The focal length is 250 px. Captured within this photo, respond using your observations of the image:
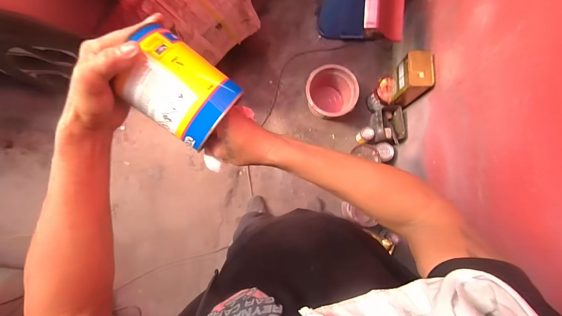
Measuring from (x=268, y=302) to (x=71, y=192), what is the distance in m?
0.26

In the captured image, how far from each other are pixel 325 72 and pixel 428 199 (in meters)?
1.21

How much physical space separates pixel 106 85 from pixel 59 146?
93 mm

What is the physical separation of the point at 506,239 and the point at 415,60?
787 millimetres

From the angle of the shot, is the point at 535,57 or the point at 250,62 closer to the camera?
the point at 535,57

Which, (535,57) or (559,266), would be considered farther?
(535,57)

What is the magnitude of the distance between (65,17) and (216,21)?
0.67 meters

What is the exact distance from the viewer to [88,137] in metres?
0.30

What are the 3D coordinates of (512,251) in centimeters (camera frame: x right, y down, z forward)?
(66.0, 26.8, 70.2)

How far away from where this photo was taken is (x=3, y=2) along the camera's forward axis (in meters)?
0.97

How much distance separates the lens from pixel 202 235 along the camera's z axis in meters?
1.41

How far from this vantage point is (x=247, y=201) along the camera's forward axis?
1457 millimetres

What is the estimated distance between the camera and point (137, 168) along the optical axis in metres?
1.47

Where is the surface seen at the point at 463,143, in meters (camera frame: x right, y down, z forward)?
(0.656, -0.051, 0.886)

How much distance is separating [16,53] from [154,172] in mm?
766

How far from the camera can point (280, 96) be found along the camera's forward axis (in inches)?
58.69

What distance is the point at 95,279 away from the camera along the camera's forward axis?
0.31 m

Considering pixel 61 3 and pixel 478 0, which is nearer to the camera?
pixel 478 0

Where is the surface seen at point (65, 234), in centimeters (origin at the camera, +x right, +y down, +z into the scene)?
(-24.8, 8.8, 28.5)

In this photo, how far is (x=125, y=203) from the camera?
145.6cm

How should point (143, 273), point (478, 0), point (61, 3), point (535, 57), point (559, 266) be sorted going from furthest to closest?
1. point (143, 273)
2. point (61, 3)
3. point (478, 0)
4. point (535, 57)
5. point (559, 266)

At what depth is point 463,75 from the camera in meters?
0.91

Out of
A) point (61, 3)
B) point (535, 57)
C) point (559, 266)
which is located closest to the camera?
point (559, 266)
